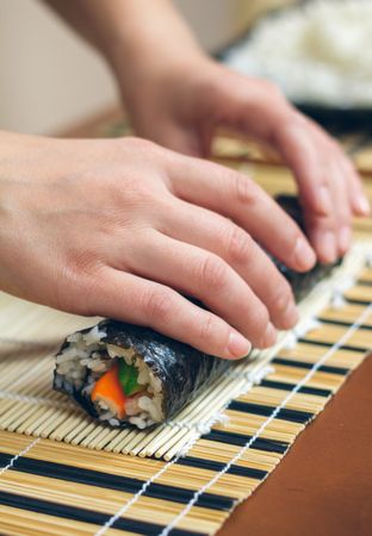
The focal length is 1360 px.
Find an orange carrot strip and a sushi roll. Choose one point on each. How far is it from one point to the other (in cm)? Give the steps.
Orange carrot strip: at (110, 392), depth ≈ 57.1 cm
Sushi roll: at (147, 363), depth ≈ 56.1 cm
Gap across the image ≈ 2.0 cm
Depth gap = 57.1 − 56.1 = 1.0 cm
Straight-line distance = √(gap across the image² + depth gap²) = √(2.0² + 1.0²) = 2.2 cm
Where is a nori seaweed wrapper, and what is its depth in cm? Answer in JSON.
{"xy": [180, 355], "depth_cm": 57.5}
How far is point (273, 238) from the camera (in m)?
0.65
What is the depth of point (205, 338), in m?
0.58
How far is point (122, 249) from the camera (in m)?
0.58
